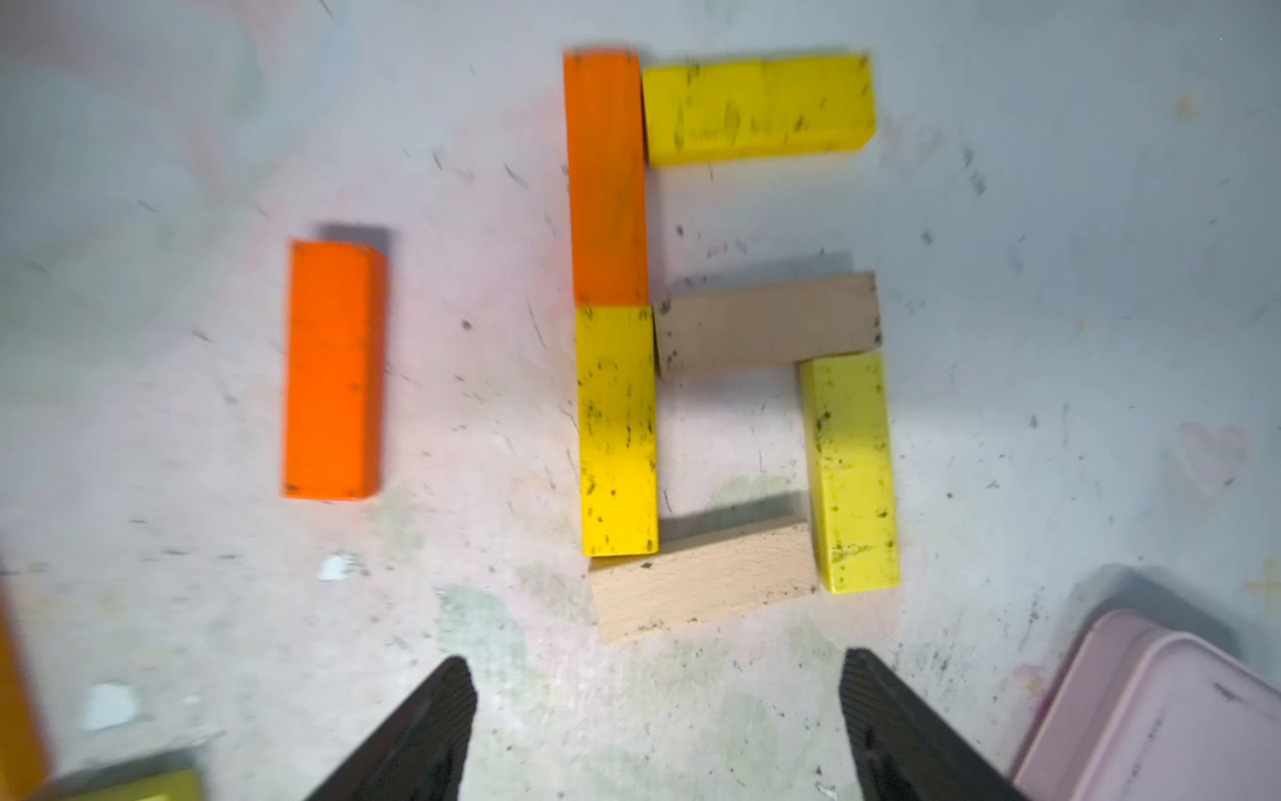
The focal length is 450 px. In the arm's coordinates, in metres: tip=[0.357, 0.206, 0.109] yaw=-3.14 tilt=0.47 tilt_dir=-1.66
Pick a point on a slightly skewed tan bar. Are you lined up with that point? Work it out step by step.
Slightly skewed tan bar: at (699, 581)
Where the gripper would land: (639, 556)
Gap right in the picture ≈ 0.024 m
Gap up in the picture ≈ -0.010 m
Picture right, in the arm's axes = (cos(yaw), sin(yaw)) = (cos(-3.14), sin(-3.14)) = (-1.000, -0.002)
Picture up, in the arm's axes = (-sin(yaw), cos(yaw)) = (0.002, -1.000)
Move = gap right × picture right + gap up × picture up = 0.024 × (-1.000, -0.002) + (-0.010) × (0.002, -1.000) = (-0.024, 0.010) m
Target = tip + move = (0.357, 0.206) + (-0.024, 0.010) = (0.333, 0.216) m
Length of the move = √((-0.024)² + 0.010²) = 0.026 m
Lined up (within 0.02 m)? 0.026 ≥ 0.02, so no
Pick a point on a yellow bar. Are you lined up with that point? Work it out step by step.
Yellow bar: at (756, 110)
Where the gripper would land: (639, 556)
Gap right in the picture ≈ 0.043 m
Gap up in the picture ≈ 0.160 m
Picture right, in the arm's axes = (cos(yaw), sin(yaw)) = (cos(-3.14), sin(-3.14)) = (-1.000, -0.002)
Picture up, in the arm's axes = (-sin(yaw), cos(yaw)) = (0.002, -1.000)
Move = gap right × picture right + gap up × picture up = 0.043 × (-1.000, -0.002) + 0.160 × (0.002, -1.000) = (-0.043, -0.160) m
Target = tip + move = (0.357, 0.206) + (-0.043, -0.160) = (0.314, 0.046) m
Length of the move = √((-0.043)² + (-0.160)²) = 0.166 m
Lined up (within 0.02 m)? 0.166 ≥ 0.02, so no
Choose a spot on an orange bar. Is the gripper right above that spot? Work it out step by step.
Orange bar: at (604, 181)
Where the gripper would land: (639, 556)
Gap right in the picture ≈ -0.015 m
Gap up in the picture ≈ 0.133 m
Picture right, in the arm's axes = (cos(yaw), sin(yaw)) = (cos(-3.14), sin(-3.14)) = (-1.000, -0.002)
Picture up, in the arm's axes = (-sin(yaw), cos(yaw)) = (0.002, -1.000)
Move = gap right × picture right + gap up × picture up = -0.015 × (-1.000, -0.002) + 0.133 × (0.002, -1.000) = (0.015, -0.133) m
Target = tip + move = (0.357, 0.206) + (0.015, -0.133) = (0.372, 0.073) m
Length of the move = √(0.015² + (-0.133)²) = 0.134 m
Lined up (within 0.02 m)? 0.134 ≥ 0.02, so no
